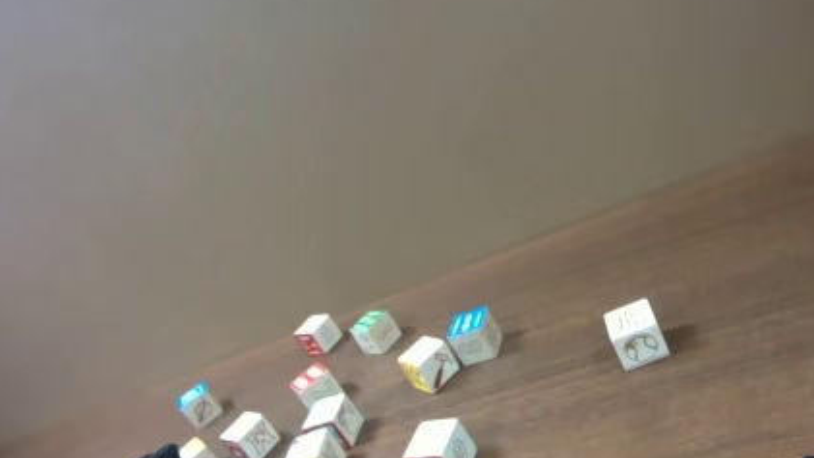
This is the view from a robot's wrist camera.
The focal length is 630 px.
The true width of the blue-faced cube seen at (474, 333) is 3.6 centimeters.
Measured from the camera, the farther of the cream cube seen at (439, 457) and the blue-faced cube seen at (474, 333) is the blue-faced cube.
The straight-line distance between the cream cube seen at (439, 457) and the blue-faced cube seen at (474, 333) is 12.5 centimeters.
